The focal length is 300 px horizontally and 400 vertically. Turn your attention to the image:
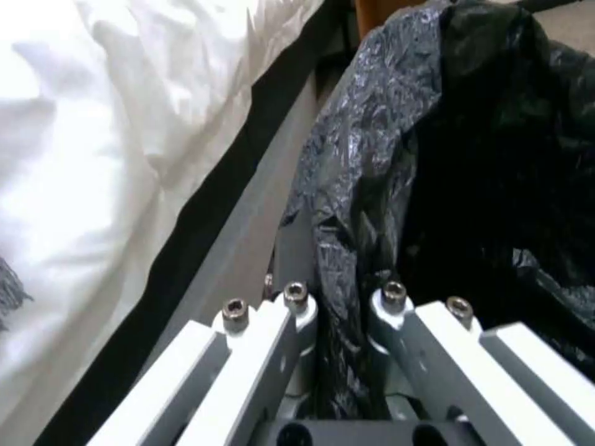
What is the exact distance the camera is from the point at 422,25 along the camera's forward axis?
13.2 cm

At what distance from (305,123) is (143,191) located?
0.599 metres

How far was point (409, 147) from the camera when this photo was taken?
0.126 meters

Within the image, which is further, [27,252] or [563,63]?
[27,252]

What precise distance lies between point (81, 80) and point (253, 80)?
13.06 inches

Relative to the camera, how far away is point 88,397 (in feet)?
1.056

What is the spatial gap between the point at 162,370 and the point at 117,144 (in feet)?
0.921

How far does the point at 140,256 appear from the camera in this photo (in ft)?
1.110

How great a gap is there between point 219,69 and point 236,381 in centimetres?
41.5

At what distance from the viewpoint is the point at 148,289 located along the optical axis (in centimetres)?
39.0

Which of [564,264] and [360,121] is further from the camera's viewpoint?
[564,264]

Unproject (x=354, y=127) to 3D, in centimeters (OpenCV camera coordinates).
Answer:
(2.3, -2.9, 12.1)

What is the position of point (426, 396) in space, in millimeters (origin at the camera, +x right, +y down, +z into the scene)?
(36, 36, 84)

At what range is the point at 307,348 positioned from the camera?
98 mm

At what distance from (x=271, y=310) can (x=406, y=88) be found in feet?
0.299

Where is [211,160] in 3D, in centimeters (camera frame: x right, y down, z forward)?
(-12.6, -7.0, 44.8)

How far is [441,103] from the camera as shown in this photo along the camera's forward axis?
140 mm

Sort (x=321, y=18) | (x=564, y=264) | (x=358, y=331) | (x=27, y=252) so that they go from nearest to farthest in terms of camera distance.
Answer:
1. (x=358, y=331)
2. (x=564, y=264)
3. (x=27, y=252)
4. (x=321, y=18)

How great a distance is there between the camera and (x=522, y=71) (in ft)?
0.502

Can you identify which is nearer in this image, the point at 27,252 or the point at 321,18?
the point at 27,252

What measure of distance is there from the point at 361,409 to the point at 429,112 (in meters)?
0.094

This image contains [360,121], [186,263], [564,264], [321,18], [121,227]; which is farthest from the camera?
[321,18]

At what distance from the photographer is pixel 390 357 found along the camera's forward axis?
0.097 m
